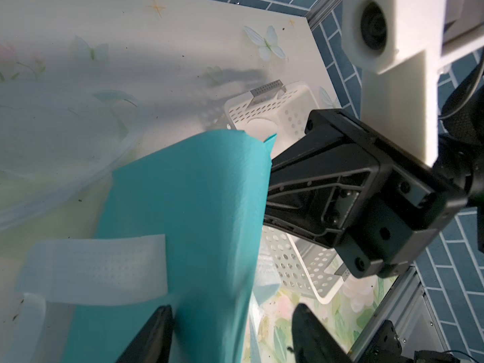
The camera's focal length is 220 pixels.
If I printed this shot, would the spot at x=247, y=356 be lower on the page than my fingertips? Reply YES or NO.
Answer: YES.
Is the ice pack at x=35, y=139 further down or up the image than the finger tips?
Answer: In the image, the ice pack at x=35, y=139 appears further up.
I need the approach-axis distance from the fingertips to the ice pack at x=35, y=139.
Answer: I'd say 18.5 centimeters.
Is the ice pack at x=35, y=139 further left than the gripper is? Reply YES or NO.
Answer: YES.
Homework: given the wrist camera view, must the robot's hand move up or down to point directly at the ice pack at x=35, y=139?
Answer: Camera frame says up.
